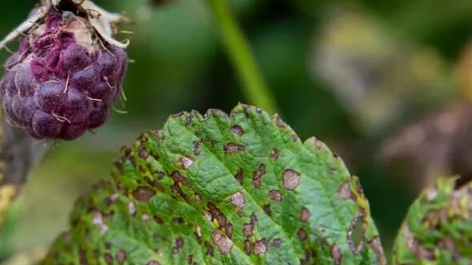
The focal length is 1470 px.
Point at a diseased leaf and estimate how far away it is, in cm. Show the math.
Location: (223, 247)
Edge pixels: (49, 254), (379, 240)
Apparent size = sqrt((379 - 49)^2 + (254 - 240)^2) = 330 px
Real size: about 3.7 cm
Distance from the camera = focal length * real size / apparent size = 1470 * 3.7 / 330 = 16.5 cm
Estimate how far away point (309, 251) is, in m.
0.161
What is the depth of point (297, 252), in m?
0.162
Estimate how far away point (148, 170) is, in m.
0.169
